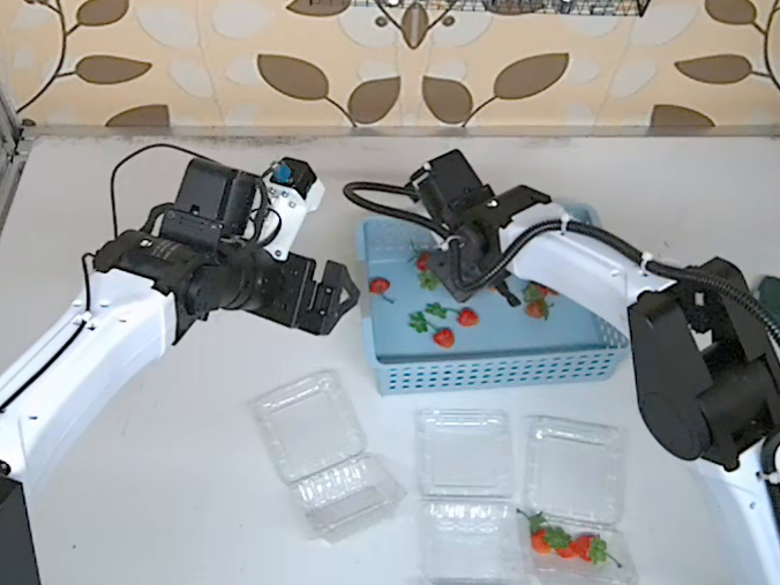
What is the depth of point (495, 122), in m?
1.26
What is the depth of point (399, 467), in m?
0.92
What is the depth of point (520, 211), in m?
0.79
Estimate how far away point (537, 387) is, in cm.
95.6
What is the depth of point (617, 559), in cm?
82.8
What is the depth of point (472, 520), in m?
0.88
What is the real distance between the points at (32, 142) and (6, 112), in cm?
5.7
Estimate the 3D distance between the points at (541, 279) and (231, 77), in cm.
62.5
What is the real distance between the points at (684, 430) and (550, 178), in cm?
66.4
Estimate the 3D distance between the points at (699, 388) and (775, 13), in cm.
71.1
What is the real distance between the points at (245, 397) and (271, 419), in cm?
3.9
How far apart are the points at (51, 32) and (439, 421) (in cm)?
72.5
